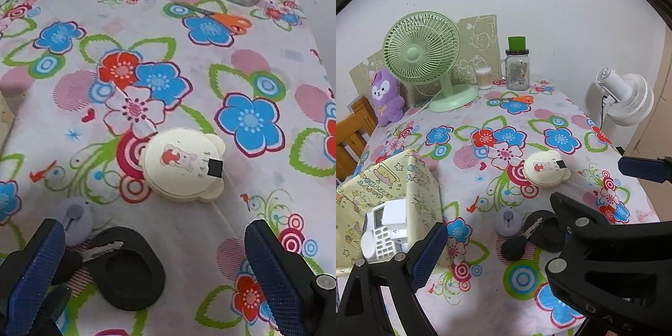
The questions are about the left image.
Q1. i wonder if the cream compact at (183, 165) is wider than 14 centimeters
Yes or no?
A1. No.

Q2. Camera-to-cream compact at (183, 165) range?
A2. 25.5 centimeters.

